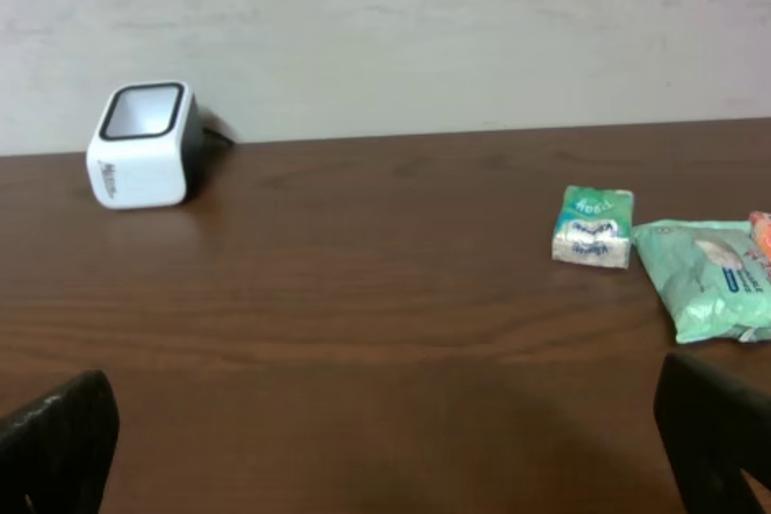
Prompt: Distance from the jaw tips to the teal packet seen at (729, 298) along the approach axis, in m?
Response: roughly 0.189 meters

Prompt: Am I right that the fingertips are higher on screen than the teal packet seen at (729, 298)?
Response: no

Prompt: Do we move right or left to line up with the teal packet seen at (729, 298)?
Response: right

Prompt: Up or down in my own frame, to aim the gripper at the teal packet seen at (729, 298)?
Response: down

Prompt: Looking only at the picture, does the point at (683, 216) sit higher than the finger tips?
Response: yes

